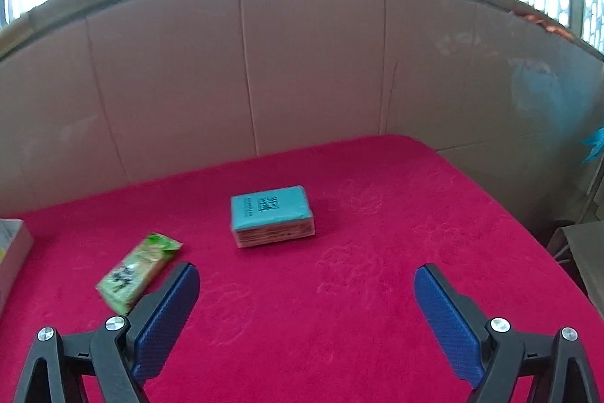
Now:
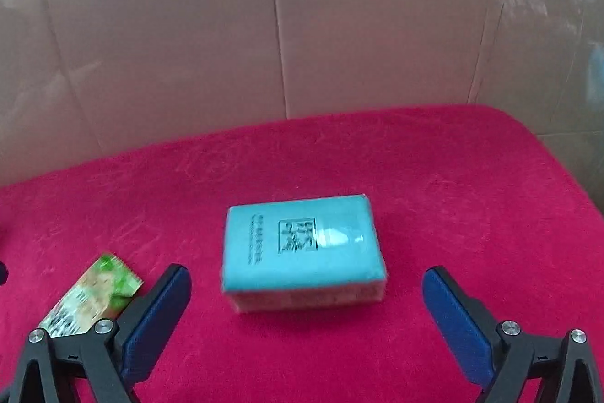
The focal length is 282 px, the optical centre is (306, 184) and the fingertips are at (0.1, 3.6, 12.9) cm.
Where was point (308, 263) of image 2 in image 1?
[274, 214]
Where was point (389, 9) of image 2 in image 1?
[318, 78]
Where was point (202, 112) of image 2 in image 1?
[204, 152]
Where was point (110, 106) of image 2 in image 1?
[140, 147]
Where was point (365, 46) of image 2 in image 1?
[304, 103]
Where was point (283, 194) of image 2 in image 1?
[259, 190]
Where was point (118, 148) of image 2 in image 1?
[143, 178]
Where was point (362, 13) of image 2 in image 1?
[301, 82]
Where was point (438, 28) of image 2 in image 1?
[350, 86]
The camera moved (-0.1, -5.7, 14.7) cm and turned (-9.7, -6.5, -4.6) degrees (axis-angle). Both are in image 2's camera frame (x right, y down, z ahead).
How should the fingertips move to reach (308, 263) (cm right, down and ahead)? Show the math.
Same point in image 1: (274, 214)
Lens distortion: small
Corrected for the turn = (274, 214) rotated by (9.7, 6.5, 4.6) degrees = (306, 165)
Disparity in y = 165 - 263 = -98 px
Pixels from centre = 165 - 184 = -19 px
Depth = (focal length * move down - pixels from centre * move ahead) / disparity = (282 * (-5.7) - (-19) * 14.7) / (-98) = (-1607.4 - (-279.3)) / (-98) = -1328.1 / (-98) = 13.6 cm
Right of the camera = (x - centre x) * depth / focal length = (308 - 306) * 13.6 / 282 = 0.1 cm
Down from the camera = (y - centre y) * depth / focal length = (263 - 184) * 13.6 / 282 = 3.8 cm
From the fingertips = (right, down, depth) - fingertips = (0.1, 3.8, 13.6) - (0.1, 3.6, 12.9) = (0.0, 0.2, 0.7) cm
Between the fingers? maybe
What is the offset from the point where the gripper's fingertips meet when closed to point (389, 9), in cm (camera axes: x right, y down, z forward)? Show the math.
Same point in image 1: (318, 78)
Lens distortion: too large to triangulate
Estimated depth ≈ 19.2 cm
Right of the camera ≈ 6.9 cm
Down from the camera ≈ -14.4 cm
From the fingertips = (right, down, depth) - fingertips = (6.9, -14.4, 19.2) - (0.1, 3.6, 12.9) = (6.8, -18.0, 6.3) cm
Between the fingers? no
